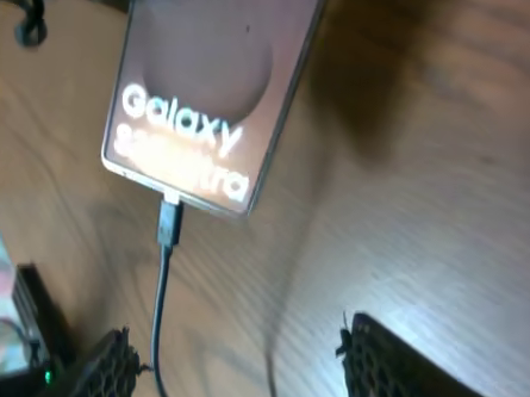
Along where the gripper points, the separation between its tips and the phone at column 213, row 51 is 94 millimeters.
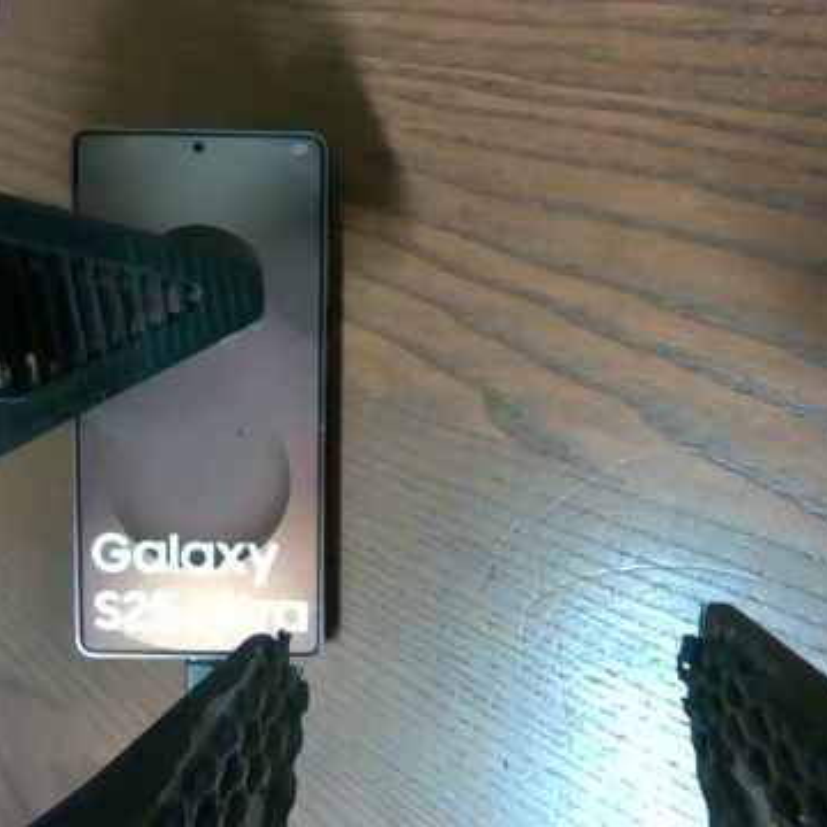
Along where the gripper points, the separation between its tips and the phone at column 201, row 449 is 136 millimeters.
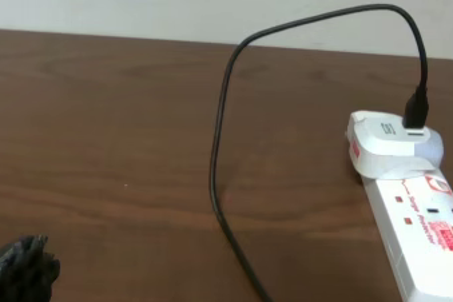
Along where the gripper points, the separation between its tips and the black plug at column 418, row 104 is 236 millimeters.
